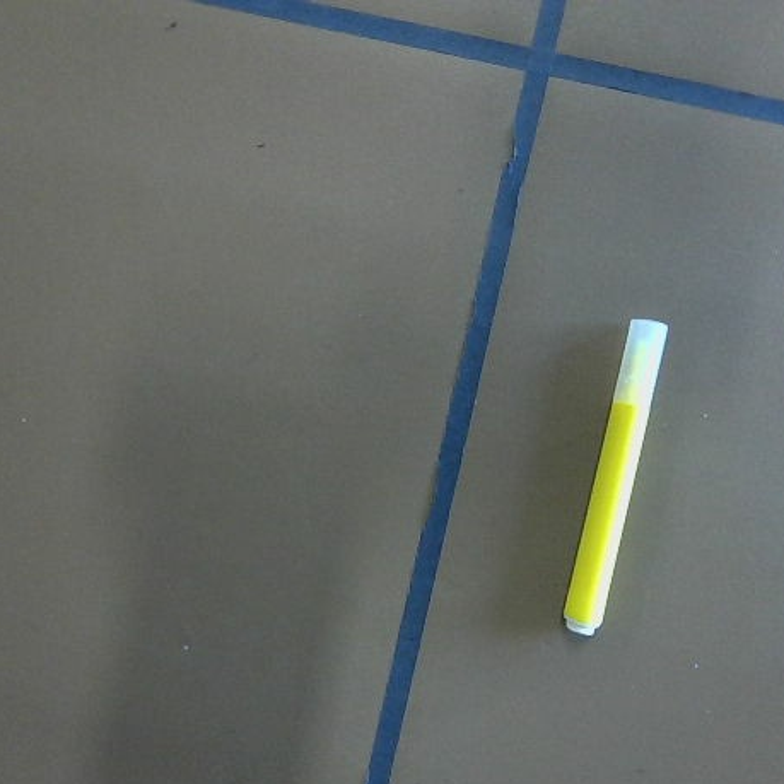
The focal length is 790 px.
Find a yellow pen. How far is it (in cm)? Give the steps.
Position in the image: (614, 487)
Edge pixels: (578, 635), (649, 320)
Size in the image = √((649 − 578)² + (635 − 320)²) = 323 px
Actual size ≈ 13.4 cm
Distance from the camera = focal length × actual size ÷ size in the image = 790 × 13.4 ÷ 323 = 32.8 cm
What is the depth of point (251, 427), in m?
0.341
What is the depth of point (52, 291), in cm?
34.4
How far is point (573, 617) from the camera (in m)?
0.327
